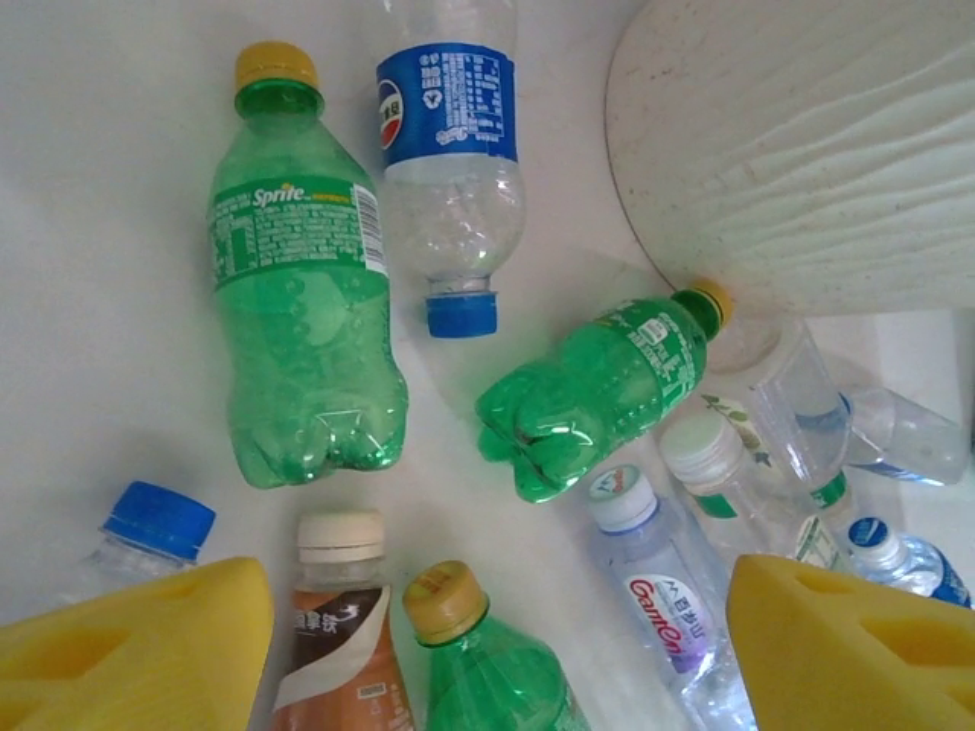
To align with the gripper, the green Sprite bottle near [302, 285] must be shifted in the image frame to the right.
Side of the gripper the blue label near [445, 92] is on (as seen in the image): left
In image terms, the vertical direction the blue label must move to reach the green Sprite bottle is down.
